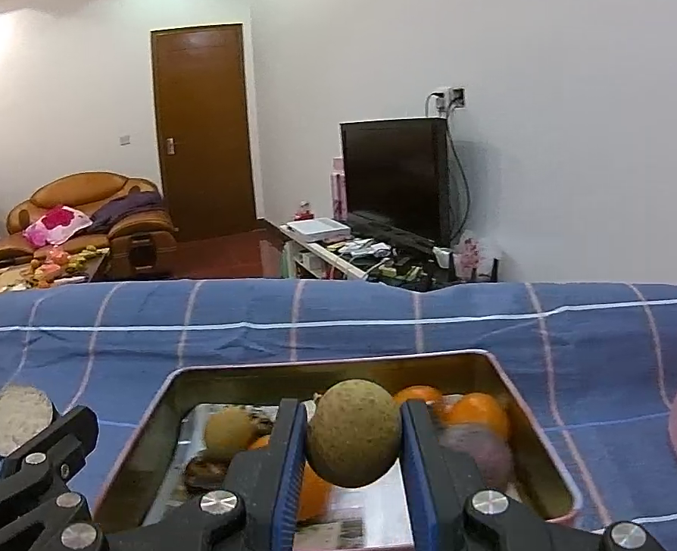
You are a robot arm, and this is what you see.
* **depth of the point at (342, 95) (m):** 2.48
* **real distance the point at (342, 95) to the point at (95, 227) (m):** 2.10
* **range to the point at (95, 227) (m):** 3.20
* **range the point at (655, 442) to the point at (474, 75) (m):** 1.50
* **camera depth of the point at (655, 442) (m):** 0.23
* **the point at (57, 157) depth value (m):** 3.65
